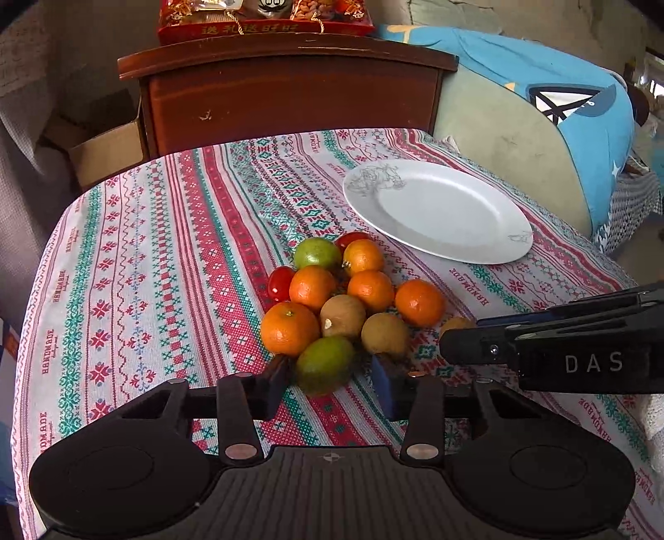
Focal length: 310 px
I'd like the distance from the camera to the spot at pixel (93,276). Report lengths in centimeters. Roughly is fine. 20 cm
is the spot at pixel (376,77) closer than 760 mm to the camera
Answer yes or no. Yes
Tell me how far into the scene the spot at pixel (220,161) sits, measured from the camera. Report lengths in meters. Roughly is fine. 0.33 m
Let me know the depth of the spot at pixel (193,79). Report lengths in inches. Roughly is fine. 10 in
